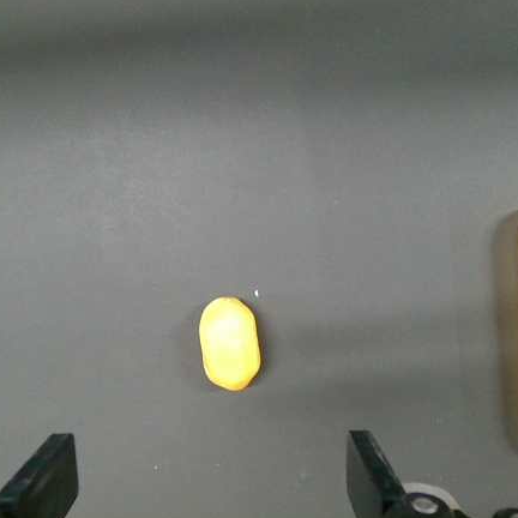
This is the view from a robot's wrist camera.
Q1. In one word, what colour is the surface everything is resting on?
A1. Grey

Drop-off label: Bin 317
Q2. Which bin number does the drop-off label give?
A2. Bin 317

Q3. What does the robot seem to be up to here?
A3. It seems to be reaching to pick up a small yellow object.

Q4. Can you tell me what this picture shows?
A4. A small, rounded yellow object lies on a plain grey surface, with two black gripper fingers at the bottom and part of a tan object at the right edge.

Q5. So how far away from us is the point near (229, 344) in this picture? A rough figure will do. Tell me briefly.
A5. Depth: 44 cm.

